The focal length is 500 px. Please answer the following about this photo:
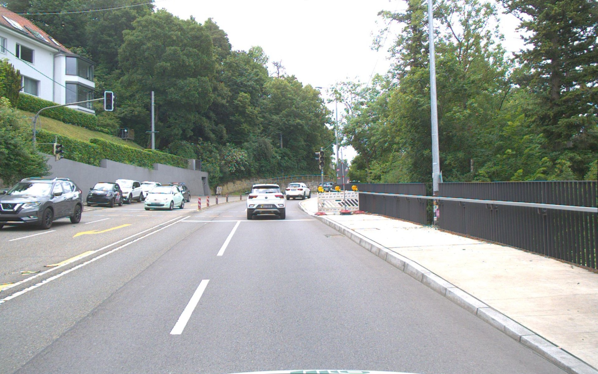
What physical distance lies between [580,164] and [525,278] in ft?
51.8

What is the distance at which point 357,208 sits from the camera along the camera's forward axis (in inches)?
999

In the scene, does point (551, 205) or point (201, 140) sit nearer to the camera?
point (551, 205)

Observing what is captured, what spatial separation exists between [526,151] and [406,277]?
527 inches

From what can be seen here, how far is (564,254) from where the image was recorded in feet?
29.0

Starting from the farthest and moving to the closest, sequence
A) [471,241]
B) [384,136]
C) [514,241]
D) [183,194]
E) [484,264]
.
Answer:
1. [384,136]
2. [183,194]
3. [471,241]
4. [514,241]
5. [484,264]

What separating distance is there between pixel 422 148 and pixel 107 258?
16171mm

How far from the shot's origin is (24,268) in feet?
31.2

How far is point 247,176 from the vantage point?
72273 mm

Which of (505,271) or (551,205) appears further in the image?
(551,205)

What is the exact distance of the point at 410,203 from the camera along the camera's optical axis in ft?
59.0

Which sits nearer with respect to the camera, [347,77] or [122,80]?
[347,77]

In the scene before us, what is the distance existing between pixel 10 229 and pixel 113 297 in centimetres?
1258

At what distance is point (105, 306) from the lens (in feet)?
21.2

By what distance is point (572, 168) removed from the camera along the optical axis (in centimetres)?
2051

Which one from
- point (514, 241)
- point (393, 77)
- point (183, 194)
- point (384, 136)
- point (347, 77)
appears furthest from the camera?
point (347, 77)

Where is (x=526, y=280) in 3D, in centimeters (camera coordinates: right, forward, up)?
(320, 722, -132)

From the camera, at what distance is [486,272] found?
7.86 metres

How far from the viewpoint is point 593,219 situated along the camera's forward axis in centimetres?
806

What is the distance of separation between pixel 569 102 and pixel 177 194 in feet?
72.3

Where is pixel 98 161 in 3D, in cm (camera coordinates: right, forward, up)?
(-1610, 3937, 167)

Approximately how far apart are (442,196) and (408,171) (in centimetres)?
976

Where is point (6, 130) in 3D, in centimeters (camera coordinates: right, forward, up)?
(-1310, 2216, 225)
